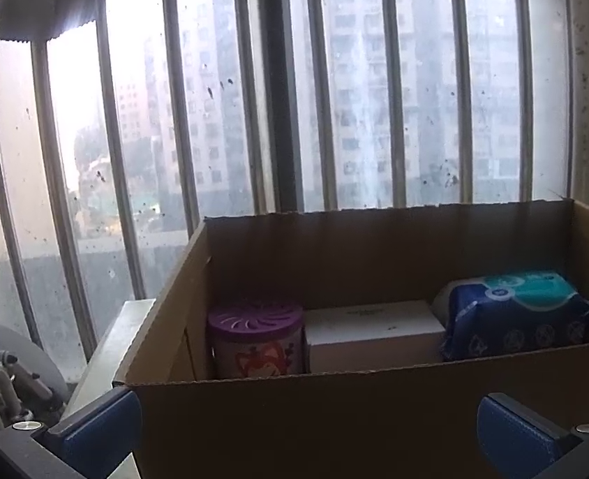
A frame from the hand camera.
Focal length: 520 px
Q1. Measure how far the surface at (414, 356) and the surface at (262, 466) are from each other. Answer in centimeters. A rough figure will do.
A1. 17 centimeters

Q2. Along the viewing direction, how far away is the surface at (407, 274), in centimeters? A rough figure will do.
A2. Around 36 centimeters.

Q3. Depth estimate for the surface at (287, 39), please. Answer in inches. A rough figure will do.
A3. Roughly 31 inches.

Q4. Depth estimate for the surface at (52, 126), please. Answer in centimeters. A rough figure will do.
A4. 76 centimeters from the camera.

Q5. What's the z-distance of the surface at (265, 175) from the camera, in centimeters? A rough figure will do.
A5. Maybe 81 centimeters.

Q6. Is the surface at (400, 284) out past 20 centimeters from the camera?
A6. yes

